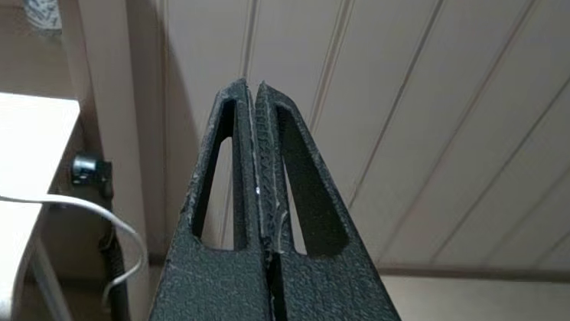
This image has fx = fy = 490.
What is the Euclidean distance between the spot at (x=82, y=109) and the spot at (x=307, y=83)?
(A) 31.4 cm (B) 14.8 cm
A
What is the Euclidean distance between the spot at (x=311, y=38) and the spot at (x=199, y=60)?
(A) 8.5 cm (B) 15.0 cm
B
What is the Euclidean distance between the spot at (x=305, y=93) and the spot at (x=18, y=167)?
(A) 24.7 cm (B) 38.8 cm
B
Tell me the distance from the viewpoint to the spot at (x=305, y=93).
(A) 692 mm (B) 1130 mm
A
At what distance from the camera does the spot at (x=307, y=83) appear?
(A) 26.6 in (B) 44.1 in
A
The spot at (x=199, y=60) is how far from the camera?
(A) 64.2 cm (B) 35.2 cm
A
